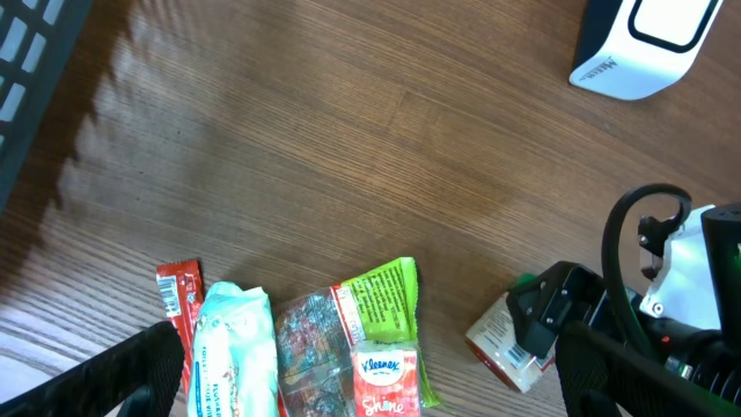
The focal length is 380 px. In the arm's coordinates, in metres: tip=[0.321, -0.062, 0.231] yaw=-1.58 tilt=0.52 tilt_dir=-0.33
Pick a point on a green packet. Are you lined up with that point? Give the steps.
Green packet: pixel (376, 297)
Spot straight below the gripper: (321, 254)
Offset right in the picture ≈ 0.045 m
Offset up in the picture ≈ -0.034 m
Picture right, in the arm's axes = (cos(yaw), sin(yaw)) = (cos(-1.58), sin(-1.58)) = (-0.009, -1.000)
Picture up, in the arm's axes = (-sin(yaw), cos(yaw)) = (1.000, -0.009)
Move = offset right × picture right + offset up × picture up = 0.045 × (-0.009, -1.000) + (-0.034) × (1.000, -0.009) = (-0.034, -0.045) m
Goal = tip + move = (0.321, -0.062) + (-0.034, -0.045) = (0.287, -0.107) m
Distance to move = √((-0.034)² + (-0.045)²) = 0.056 m
Lined up (within 0.02 m)? 0.056 ≥ 0.02, so no
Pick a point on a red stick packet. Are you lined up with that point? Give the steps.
Red stick packet: pixel (178, 276)
Spot straight below the gripper: (321, 254)
Offset right in the picture ≈ -0.118 m
Offset up in the picture ≈ -0.018 m
Picture right, in the arm's axes = (cos(yaw), sin(yaw)) = (cos(-1.58), sin(-1.58)) = (-0.009, -1.000)
Picture up, in the arm's axes = (-sin(yaw), cos(yaw)) = (1.000, -0.009)
Move = offset right × picture right + offset up × picture up = -0.118 × (-0.009, -1.000) + (-0.018) × (1.000, -0.009) = (-0.017, 0.118) m
Goal = tip + move = (0.321, -0.062) + (-0.017, 0.118) = (0.304, 0.056) m
Distance to move = √((-0.017)² + 0.118²) = 0.119 m
Lined up (within 0.02 m)? 0.119 ≥ 0.02, so no
